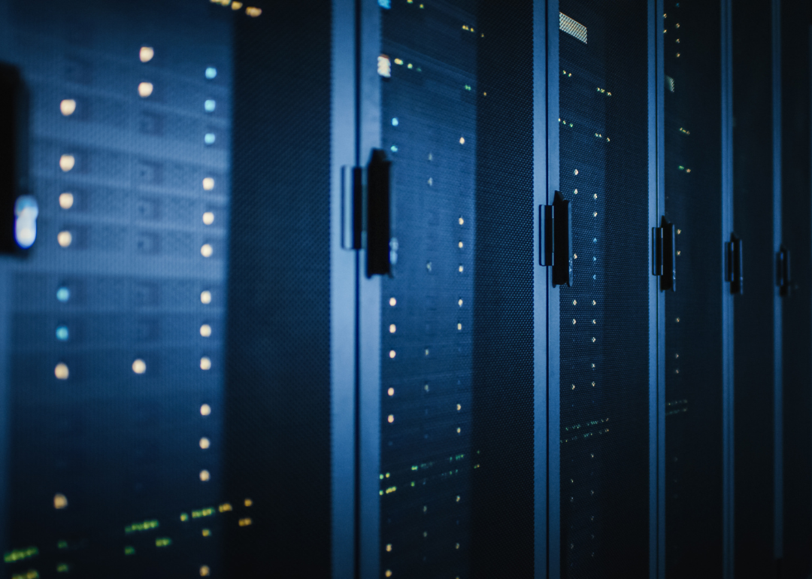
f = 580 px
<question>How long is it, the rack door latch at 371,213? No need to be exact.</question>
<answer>Approximately 17 centimeters</answer>
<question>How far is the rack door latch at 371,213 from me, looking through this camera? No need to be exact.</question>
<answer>Approximately 82 centimeters</answer>
